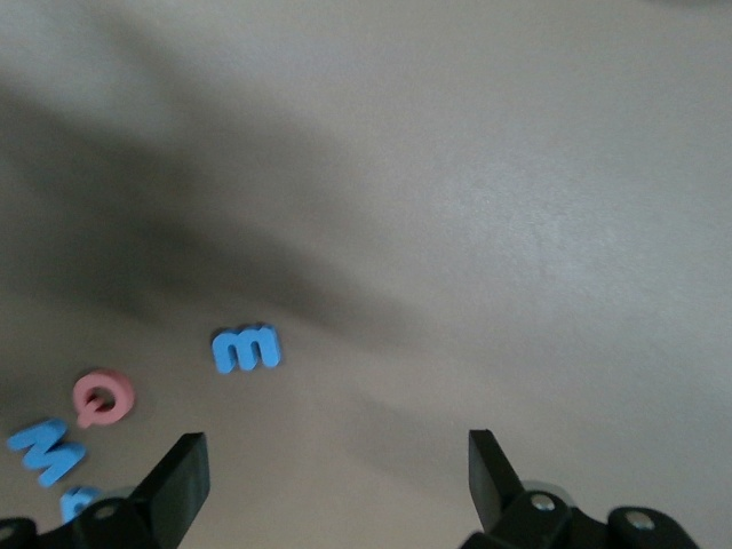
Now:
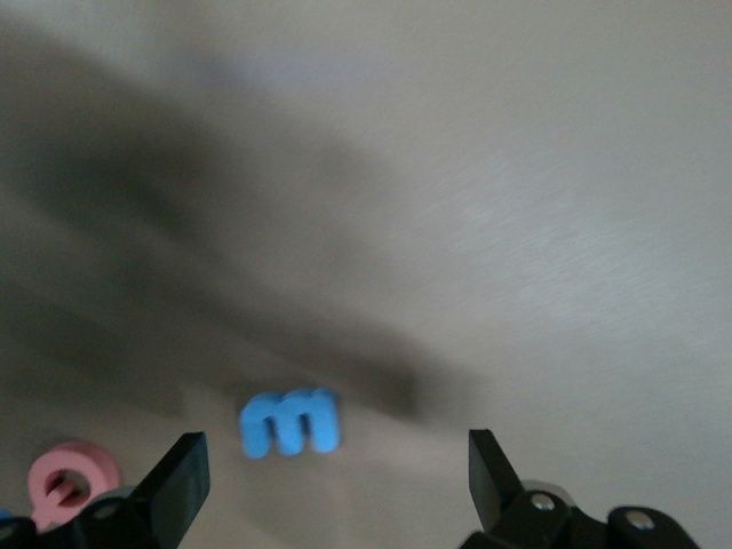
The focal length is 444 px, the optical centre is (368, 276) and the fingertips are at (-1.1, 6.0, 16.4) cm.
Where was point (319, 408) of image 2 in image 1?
[265, 337]
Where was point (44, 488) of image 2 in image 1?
[84, 400]
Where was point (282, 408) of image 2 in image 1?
[240, 338]
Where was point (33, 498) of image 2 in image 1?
[77, 406]
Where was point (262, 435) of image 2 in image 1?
[228, 357]
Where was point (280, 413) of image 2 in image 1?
[239, 342]
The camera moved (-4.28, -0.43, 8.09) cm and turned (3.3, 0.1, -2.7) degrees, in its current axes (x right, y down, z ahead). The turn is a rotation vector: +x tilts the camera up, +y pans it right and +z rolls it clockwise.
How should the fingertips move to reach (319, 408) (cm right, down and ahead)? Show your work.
Match in image 1: (265, 337)
Lens distortion: small
With the camera's turn undone = (265, 337) rotated by (-3.3, -0.1, 2.7) degrees = (260, 358)
Disparity in x = 260 - 319 = -59 px
Pixels from centre = 260 - 368 = -108 px
Depth = (focal length * move right - pixels from centre * move ahead) / disparity = (444 * (-4.28) - (-108) * 8.09) / (-59) = (-1900.32 - (-873.72)) / (-59) = -1026.6 / (-59) = 17.4 cm
Right of the camera = (x - centre x) * depth / focal length = (319 - 368) * 17.4 / 444 = -1.9 cm
Down from the camera = (y - centre y) * depth / focal length = (408 - 276) * 17.4 / 444 = 5.2 cm
Offset = (right, down, depth) - fingertips = (-1.9, 5.2, 17.4) - (-1.1, 6.0, 16.4) = (-0.8, -0.8, 1.0) cm
If I closed now, would that point be between the fingertips? maybe
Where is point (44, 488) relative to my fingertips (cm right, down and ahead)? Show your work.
Match in image 1: (84, 400)
Lens distortion: small
With the camera's turn undone = (84, 400) rotated by (-3.3, -0.1, 2.7) degrees = (72, 414)
Disparity in y = 414 - 488 = -74 px
Pixels from centre = 414 - 276 = 138 px
Depth = (focal length * move down - pixels from centre * move ahead) / disparity = (444 * (-0.43) - 138 * 8.09) / (-74) = (-190.92 - 1116.42) / (-74) = -1307.34 / (-74) = 17.7 cm
Right of the camera ~ -13.1 cm
Down from the camera ~ 8.6 cm
Offset = (right, down, depth) - fingertips = (-13.1, 8.6, 17.7) - (-1.1, 6.0, 16.4) = (-12.0, 2.6, 1.3) cm
If I closed now, would that point be between the fingertips? no
